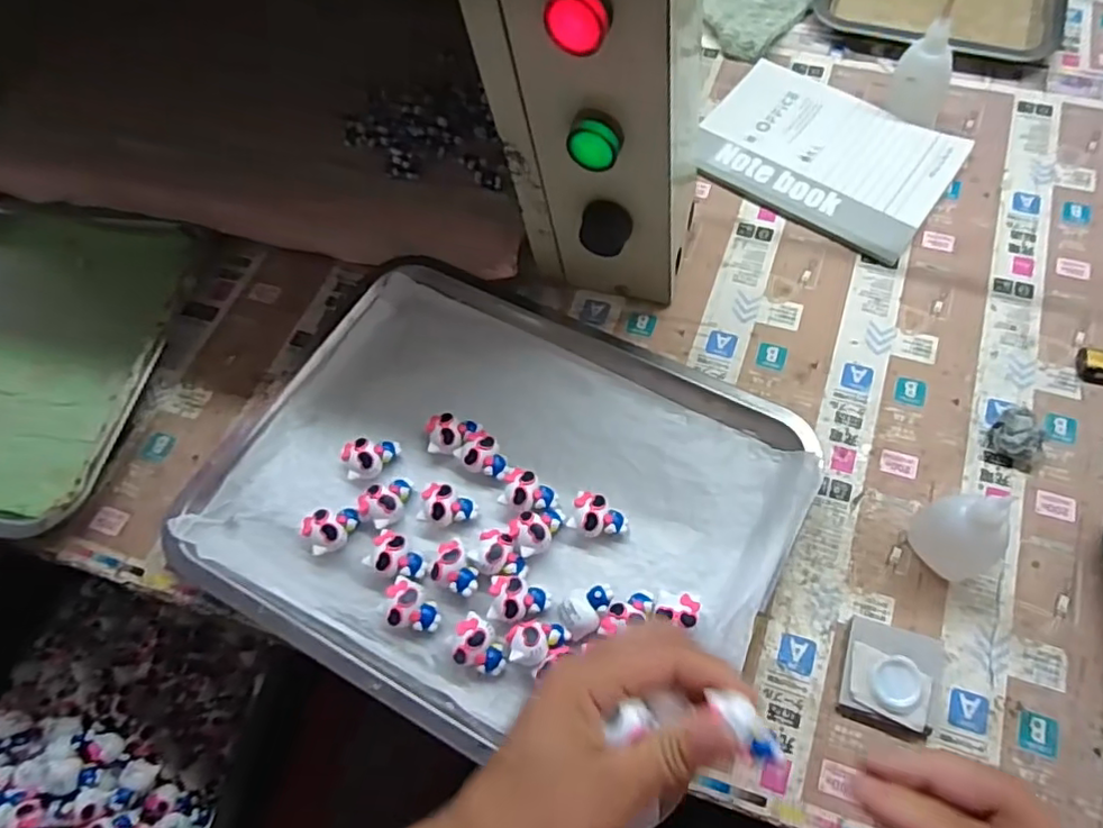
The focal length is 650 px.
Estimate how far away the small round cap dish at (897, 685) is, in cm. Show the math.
Edge pixels: (897, 655), (897, 714)
Real size ~ 3.2 cm
Apparent size = 714 - 655 = 59 px
Depth = focal length * real size / apparent size = 650 * 3.2 / 59 = 35.3 cm
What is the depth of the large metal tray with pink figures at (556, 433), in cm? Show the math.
Edge pixels: (244, 428), (749, 649)
Real size ~ 34.7 cm
Apparent size = sqrt((749 - 244)**2 + (649 - 428)**2) = 551 px
Depth = focal length * real size / apparent size = 650 * 34.7 / 551 = 40.9 cm
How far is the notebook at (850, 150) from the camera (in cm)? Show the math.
Edge pixels: (717, 104), (933, 208)
Real size ~ 19.5 cm
Apparent size = sqrt((933 - 717)**2 + (208 - 104)**2) = 240 px
Depth = focal length * real size / apparent size = 650 * 19.5 / 240 = 52.8 cm
